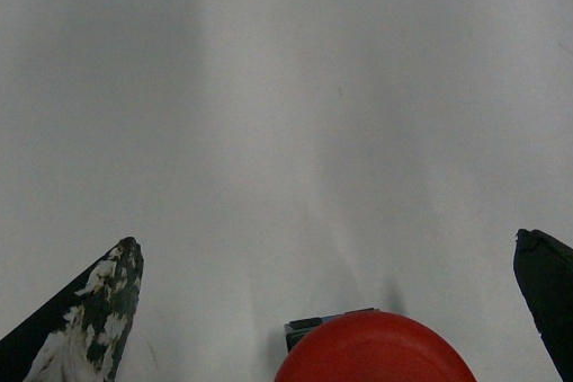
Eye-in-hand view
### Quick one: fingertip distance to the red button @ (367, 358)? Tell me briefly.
approx 2.8 cm

